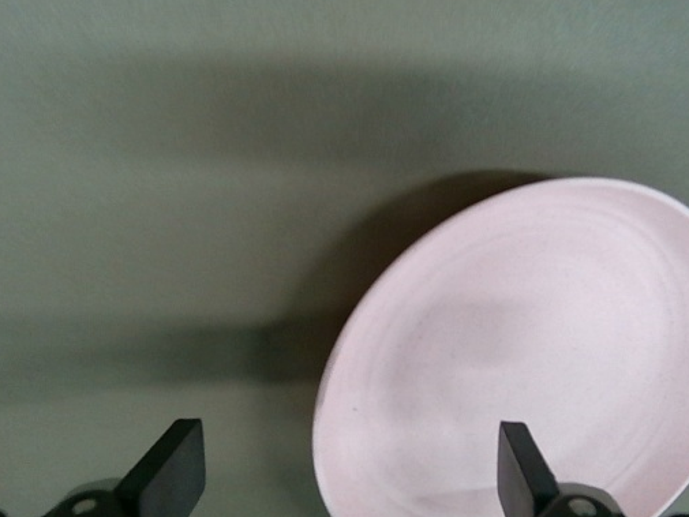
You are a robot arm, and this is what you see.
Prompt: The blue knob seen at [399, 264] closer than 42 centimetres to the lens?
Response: This image doesn't seem to have a blue knob in it.

Prompt: Could you check which is nearer to the camera, point [543, 49] or point [512, 400]?
Response: Pretty sure it's point [543, 49].

Prompt: Which is closer: the pink plate seen at [543, 360], point [394, 135]?
Response: Should be point [394, 135].

